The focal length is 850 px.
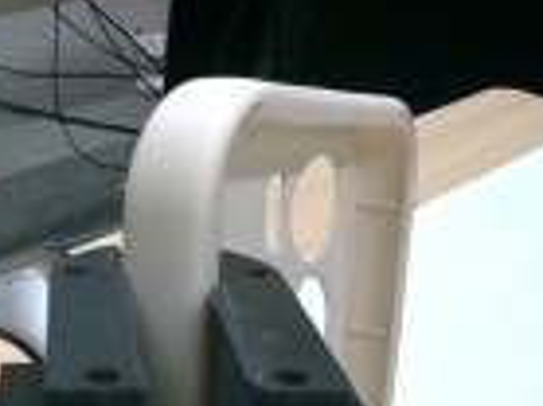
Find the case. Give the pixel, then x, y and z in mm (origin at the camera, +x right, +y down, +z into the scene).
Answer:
[279, 212], at (1, 2, 165)

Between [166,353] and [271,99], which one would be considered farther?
[271,99]

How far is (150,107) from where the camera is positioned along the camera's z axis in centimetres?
211.3

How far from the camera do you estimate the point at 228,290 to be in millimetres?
98

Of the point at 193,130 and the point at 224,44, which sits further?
the point at 224,44

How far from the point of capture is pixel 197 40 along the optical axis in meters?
1.637

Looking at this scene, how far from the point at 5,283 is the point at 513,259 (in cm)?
34.1

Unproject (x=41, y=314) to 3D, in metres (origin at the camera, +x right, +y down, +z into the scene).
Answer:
(-0.056, 0.027, 0.201)

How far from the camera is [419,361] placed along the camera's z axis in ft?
1.305

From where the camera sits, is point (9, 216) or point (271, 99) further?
point (9, 216)

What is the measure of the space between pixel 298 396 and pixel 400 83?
1458 millimetres

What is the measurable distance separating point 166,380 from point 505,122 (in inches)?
24.25

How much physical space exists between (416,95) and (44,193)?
2.496 ft

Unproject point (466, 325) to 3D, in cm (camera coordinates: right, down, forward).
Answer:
(8.9, 5.9, 42.6)

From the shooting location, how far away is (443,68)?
143.9cm

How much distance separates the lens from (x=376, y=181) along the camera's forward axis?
0.594 ft

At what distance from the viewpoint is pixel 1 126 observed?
77.21 inches

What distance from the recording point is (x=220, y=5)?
1596 millimetres
